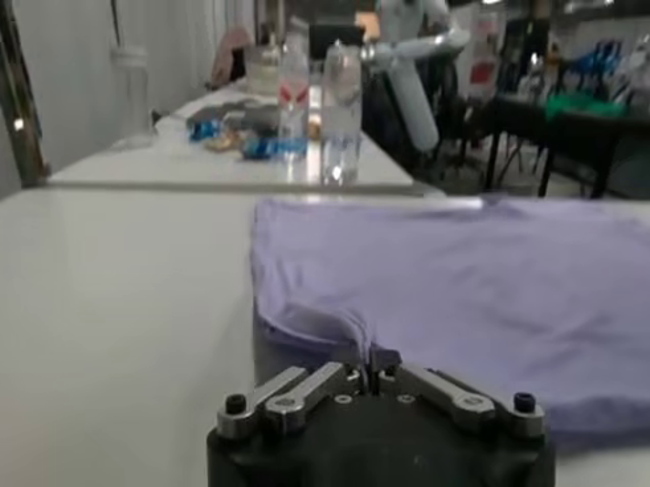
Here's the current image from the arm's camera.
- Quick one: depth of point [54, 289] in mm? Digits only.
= 384
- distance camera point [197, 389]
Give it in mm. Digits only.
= 279
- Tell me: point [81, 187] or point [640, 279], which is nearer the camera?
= point [640, 279]
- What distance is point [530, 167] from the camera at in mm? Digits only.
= 4039
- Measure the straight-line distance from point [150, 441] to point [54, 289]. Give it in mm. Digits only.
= 211
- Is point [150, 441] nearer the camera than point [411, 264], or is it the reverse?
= point [150, 441]
